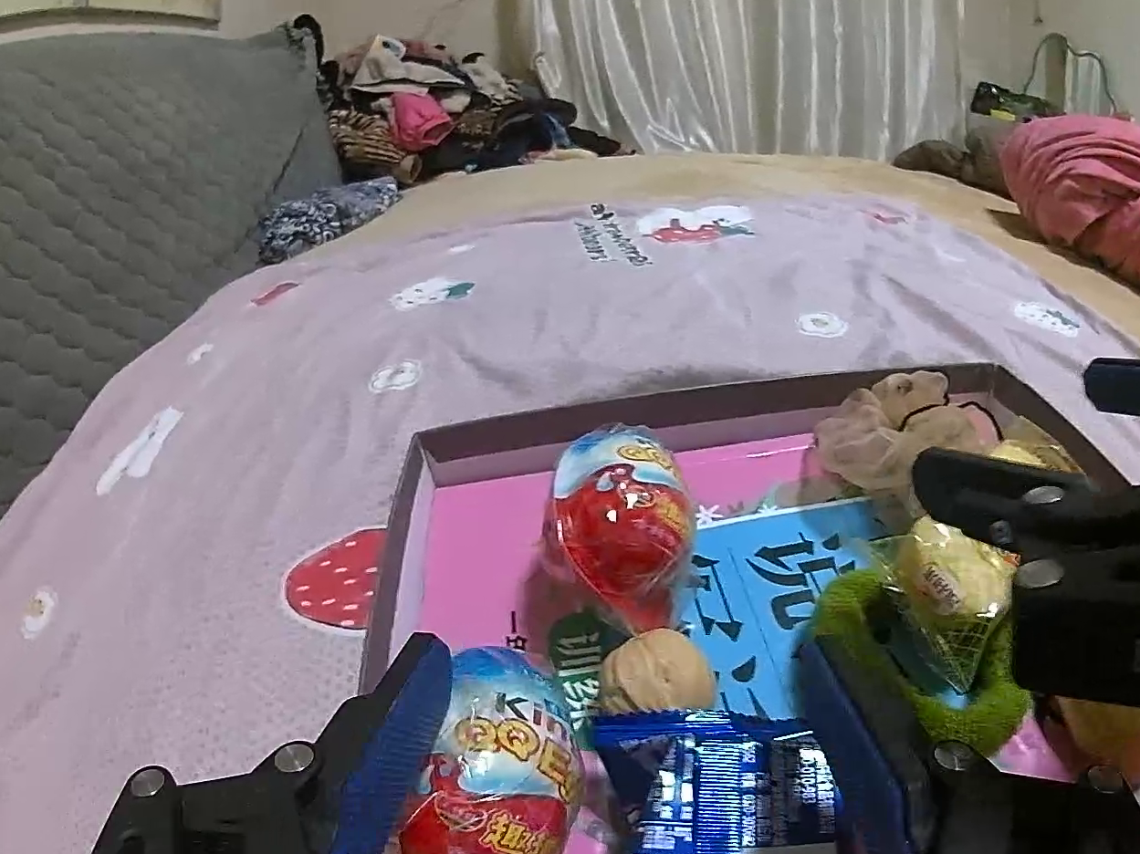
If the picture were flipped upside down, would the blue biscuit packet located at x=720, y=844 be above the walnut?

Yes

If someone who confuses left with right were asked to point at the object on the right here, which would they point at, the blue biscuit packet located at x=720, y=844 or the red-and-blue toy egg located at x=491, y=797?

The red-and-blue toy egg

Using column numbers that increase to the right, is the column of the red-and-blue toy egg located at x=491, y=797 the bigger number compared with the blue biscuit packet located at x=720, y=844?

No

